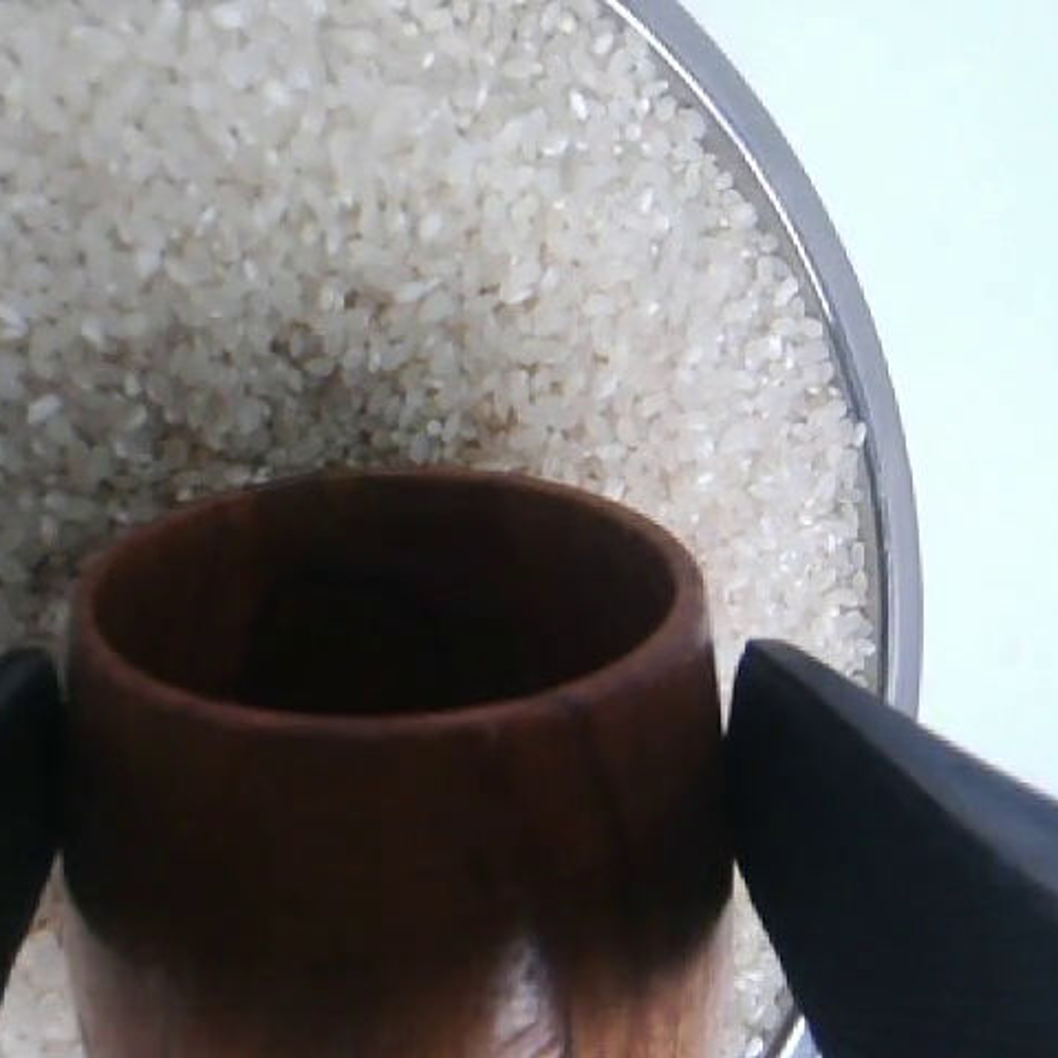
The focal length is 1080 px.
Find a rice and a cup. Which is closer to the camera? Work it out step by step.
Rice: at (120, 265), depth ~ 12.8 cm
Cup: at (393, 796), depth ~ 8.2 cm
Compare the depths: 8.2 < 12.8
Answer: cup
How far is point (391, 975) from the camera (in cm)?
8.3
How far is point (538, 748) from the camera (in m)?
0.085
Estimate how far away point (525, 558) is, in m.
0.131
